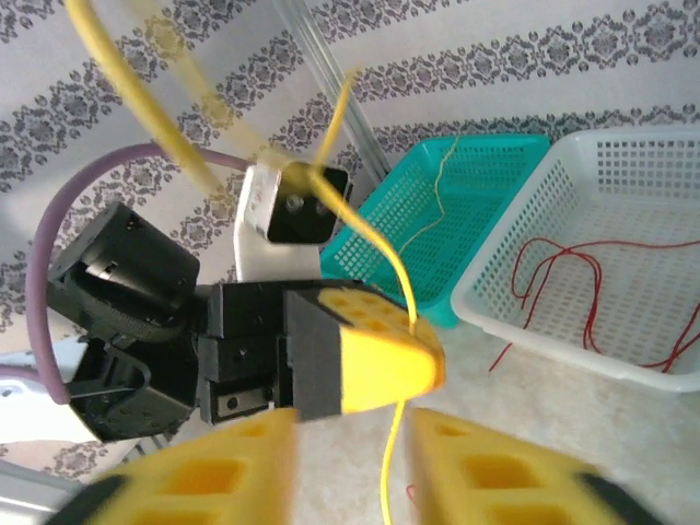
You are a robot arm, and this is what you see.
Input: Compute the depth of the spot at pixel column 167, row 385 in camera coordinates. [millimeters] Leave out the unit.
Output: 270
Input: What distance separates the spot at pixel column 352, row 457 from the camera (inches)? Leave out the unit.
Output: 22.0
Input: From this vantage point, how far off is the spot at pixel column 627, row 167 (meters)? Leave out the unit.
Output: 0.587
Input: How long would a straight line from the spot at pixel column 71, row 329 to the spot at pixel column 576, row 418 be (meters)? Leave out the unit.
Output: 0.731
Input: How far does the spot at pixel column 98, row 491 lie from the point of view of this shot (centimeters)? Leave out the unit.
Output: 6.0
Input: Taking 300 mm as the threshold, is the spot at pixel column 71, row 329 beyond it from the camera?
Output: Yes.
